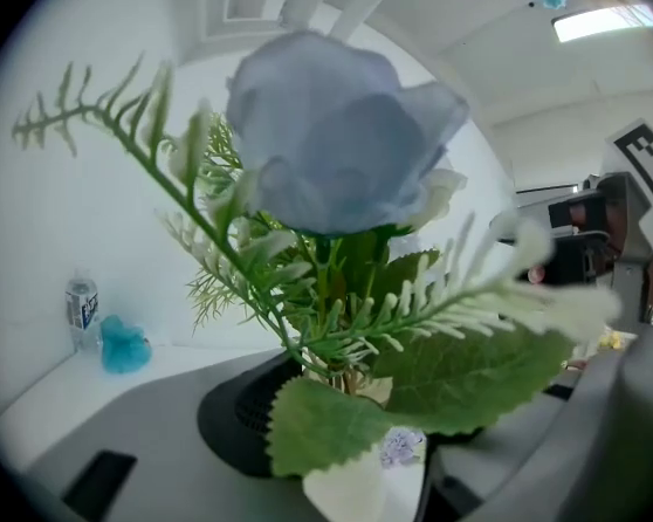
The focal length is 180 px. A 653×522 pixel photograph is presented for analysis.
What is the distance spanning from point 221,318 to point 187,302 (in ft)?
0.321

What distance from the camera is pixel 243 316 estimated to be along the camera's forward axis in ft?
1.490

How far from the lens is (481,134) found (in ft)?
3.636

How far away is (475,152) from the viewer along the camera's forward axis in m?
0.999

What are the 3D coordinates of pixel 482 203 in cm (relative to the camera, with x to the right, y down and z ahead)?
(119.8, -44.8, 102.0)

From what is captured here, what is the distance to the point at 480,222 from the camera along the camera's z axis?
0.996 m

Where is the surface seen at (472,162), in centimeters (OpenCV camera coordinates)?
(107.9, -74.9, 95.4)

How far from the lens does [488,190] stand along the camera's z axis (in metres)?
1.094

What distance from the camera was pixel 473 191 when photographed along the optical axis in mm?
943

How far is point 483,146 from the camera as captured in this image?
110.7cm

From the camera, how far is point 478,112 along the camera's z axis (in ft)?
4.073

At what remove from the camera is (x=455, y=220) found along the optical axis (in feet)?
2.737

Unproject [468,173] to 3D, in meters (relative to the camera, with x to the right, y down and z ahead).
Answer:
(0.974, -0.609, 0.915)
